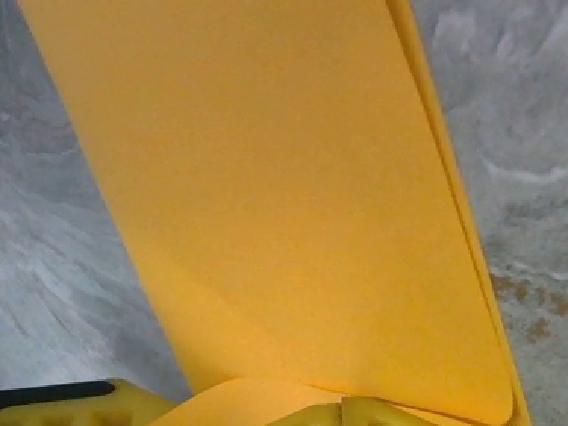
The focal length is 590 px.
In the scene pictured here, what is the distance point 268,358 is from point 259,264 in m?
0.021

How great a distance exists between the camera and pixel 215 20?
0.088 meters

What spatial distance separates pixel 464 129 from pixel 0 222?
26.0 centimetres

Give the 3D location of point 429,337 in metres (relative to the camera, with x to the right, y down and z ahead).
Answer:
(0.019, 0.016, 0.075)

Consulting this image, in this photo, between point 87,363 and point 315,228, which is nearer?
point 315,228

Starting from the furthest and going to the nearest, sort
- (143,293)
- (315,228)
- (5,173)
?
(5,173) → (143,293) → (315,228)

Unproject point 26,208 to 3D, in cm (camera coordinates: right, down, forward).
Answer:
(-9.6, -0.2, 22.9)

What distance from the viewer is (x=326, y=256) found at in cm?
8.7

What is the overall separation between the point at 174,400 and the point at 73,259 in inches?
2.50

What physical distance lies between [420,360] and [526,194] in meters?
0.030

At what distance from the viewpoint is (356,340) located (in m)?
0.088

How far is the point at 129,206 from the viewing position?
0.462 feet

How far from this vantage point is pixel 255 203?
97 mm

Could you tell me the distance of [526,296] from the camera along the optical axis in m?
0.063

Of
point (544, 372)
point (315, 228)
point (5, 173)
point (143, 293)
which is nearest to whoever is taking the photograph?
point (544, 372)

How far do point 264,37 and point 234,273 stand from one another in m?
0.047

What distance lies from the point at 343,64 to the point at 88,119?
0.088m

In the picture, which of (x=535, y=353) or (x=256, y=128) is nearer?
(x=535, y=353)

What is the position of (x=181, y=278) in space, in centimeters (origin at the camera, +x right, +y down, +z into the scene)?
(-2.2, 1.4, 13.1)

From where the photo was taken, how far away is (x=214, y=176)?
104mm

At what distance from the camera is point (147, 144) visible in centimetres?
12.1

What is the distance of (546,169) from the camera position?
0.183ft
